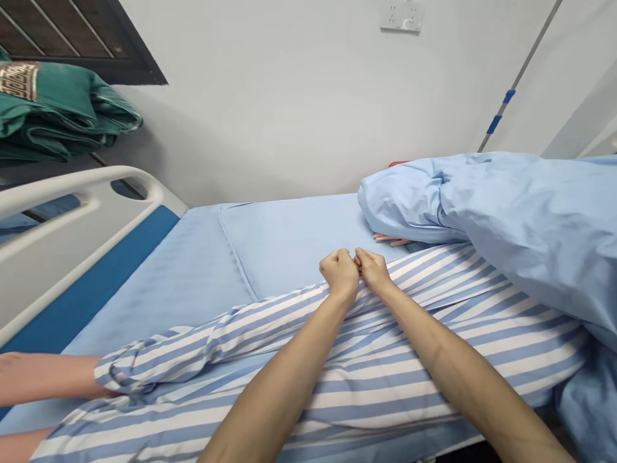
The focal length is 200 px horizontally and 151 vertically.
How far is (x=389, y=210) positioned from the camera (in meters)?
0.490

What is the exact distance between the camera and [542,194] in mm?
213

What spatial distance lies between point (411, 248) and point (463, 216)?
280 millimetres

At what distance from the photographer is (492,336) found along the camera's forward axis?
258 mm

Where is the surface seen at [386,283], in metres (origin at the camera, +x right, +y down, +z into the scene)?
(0.131, 0.116, 0.317)

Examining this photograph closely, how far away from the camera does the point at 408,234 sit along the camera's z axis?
0.486m

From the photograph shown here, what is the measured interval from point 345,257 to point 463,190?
28.2 centimetres

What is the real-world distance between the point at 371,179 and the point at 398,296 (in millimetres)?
420

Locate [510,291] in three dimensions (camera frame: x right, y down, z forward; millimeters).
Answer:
(379, 152, 295)

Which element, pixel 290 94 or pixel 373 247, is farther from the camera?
pixel 290 94

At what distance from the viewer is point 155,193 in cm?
82.5

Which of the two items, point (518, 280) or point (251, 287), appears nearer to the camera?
point (518, 280)

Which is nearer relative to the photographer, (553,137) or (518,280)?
(518,280)

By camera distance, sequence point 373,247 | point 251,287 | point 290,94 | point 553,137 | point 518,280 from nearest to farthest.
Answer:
point 518,280
point 251,287
point 373,247
point 553,137
point 290,94

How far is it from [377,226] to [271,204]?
491 millimetres

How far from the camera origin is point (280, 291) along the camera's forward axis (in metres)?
0.519

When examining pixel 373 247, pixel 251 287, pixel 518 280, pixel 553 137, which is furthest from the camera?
pixel 553 137

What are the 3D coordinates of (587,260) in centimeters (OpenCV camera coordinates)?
(32.2, 4.4, 15.8)

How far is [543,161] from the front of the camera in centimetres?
25.8

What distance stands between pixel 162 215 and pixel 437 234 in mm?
874

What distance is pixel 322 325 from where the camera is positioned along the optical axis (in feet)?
0.867

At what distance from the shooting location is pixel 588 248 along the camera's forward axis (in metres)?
0.160

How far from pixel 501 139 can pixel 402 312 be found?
1.382 meters
